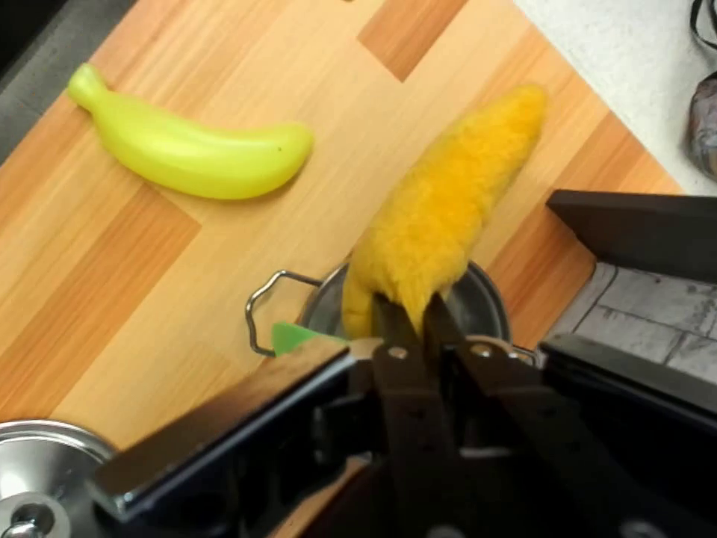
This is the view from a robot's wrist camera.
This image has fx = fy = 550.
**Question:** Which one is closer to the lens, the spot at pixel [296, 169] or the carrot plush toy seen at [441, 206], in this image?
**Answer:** Pretty sure it's the carrot plush toy seen at [441, 206].

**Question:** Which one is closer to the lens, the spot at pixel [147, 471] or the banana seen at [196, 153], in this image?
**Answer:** Pretty sure it's the spot at pixel [147, 471].

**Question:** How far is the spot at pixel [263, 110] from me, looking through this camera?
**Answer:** About 23.9 centimetres from the camera.

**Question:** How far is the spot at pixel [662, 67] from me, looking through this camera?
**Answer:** About 99.0 centimetres.

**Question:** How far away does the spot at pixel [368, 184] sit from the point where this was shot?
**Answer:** 25.7 centimetres.

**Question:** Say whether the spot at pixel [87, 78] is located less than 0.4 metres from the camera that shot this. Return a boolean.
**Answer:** True

